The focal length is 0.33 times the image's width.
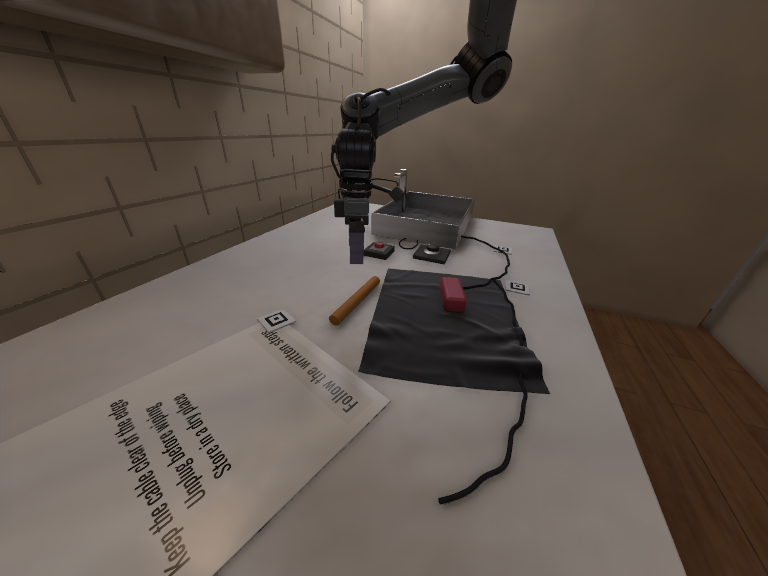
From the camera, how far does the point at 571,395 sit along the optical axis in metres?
0.509

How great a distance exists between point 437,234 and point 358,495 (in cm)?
90.1

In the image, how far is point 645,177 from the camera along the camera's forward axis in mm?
1689

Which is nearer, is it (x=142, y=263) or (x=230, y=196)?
(x=142, y=263)

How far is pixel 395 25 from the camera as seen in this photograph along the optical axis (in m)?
1.805

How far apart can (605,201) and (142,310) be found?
2.386 m

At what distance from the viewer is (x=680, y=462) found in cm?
115.2

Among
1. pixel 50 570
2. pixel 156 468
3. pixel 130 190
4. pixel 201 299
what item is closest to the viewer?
pixel 50 570

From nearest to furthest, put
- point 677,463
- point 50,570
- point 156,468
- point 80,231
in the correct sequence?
point 50,570
point 156,468
point 80,231
point 677,463

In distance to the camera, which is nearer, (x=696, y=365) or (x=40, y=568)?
(x=40, y=568)

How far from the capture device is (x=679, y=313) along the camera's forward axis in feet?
6.375

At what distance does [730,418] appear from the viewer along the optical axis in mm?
1342

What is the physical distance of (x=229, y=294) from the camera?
756 millimetres

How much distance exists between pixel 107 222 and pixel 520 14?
2.197 metres

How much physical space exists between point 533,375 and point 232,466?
1.712 feet

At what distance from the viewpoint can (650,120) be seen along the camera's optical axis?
1572 mm

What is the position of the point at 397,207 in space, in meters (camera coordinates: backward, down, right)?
(-1.421, -0.406, 0.068)

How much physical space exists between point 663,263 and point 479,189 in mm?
1283

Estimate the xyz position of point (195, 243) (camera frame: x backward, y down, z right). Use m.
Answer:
(-1.100, -0.174, -0.736)

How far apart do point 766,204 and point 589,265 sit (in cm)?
84.3

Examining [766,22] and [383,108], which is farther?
[766,22]

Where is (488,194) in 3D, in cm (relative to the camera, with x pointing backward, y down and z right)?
(-205.1, -68.1, 76.1)

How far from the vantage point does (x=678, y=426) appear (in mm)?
1295
